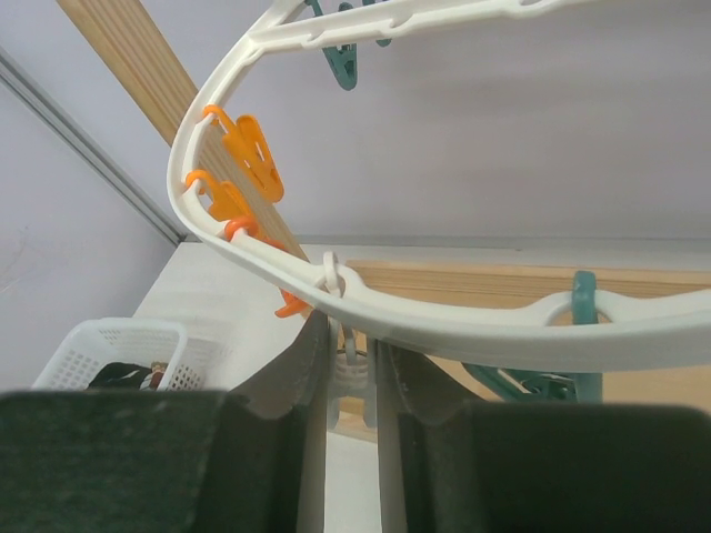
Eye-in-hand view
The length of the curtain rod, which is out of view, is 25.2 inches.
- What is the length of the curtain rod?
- 25.2 inches
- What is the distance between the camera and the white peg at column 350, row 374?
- 13.0 centimetres
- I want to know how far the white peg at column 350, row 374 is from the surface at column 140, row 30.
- 30.0 centimetres
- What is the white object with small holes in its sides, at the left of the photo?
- It is a plastic basket.
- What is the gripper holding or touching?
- It is gripping a white clip that hangs from the white frame.
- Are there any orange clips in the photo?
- Yes, there are.
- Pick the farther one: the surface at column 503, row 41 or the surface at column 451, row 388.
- The surface at column 503, row 41
